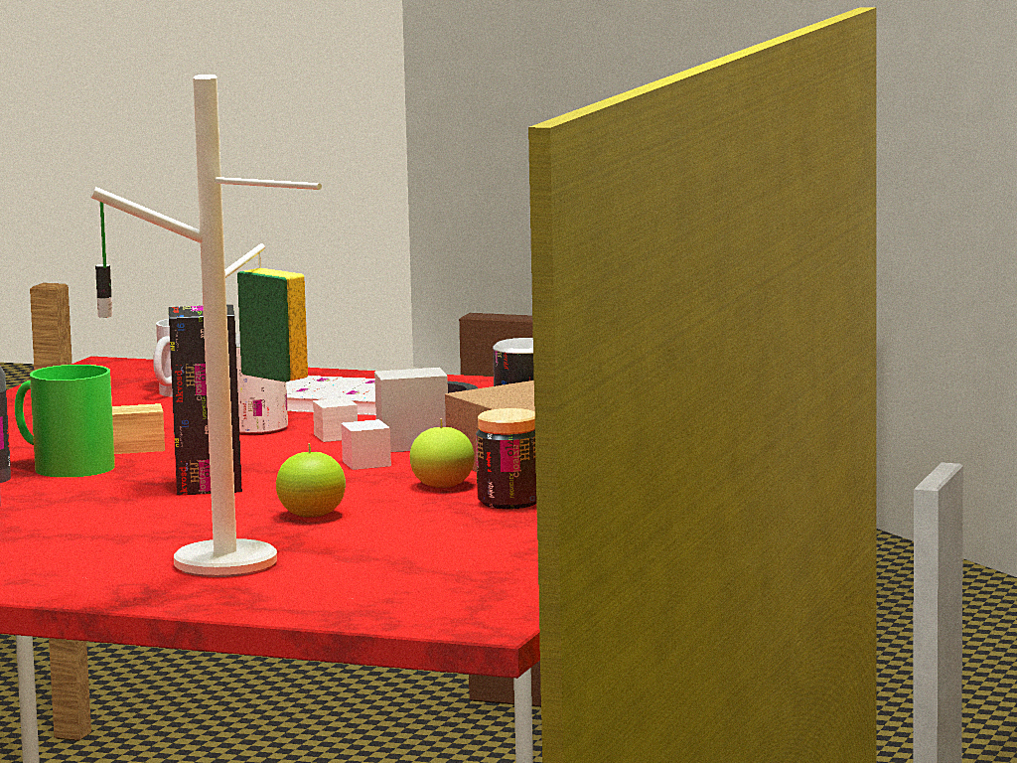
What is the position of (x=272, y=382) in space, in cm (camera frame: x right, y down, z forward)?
(-27.5, 0.2, 374.1)

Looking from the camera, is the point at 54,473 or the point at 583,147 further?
the point at 54,473

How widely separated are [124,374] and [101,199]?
1.08 metres

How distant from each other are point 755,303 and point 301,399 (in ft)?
2.37

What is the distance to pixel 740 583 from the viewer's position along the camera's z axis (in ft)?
11.06

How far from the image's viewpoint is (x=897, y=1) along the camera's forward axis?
672.2 cm

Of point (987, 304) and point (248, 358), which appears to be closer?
point (248, 358)

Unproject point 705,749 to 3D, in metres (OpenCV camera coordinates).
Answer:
(0.202, 0.377, 3.281)

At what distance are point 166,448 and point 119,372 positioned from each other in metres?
0.47

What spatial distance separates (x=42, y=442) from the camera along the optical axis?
3565 mm

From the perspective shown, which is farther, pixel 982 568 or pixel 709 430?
pixel 982 568

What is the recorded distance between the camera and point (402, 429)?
11.945 feet

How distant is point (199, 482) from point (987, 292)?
338.3 centimetres

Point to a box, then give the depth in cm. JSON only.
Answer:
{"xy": [410, 403], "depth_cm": 363.7}

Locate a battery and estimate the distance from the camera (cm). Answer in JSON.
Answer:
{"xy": [103, 291], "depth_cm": 308.9}

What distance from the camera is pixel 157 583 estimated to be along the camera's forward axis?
10.199ft

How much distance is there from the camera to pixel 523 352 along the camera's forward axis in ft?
11.98

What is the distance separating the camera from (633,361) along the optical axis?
9.823ft

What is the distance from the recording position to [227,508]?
315.2cm
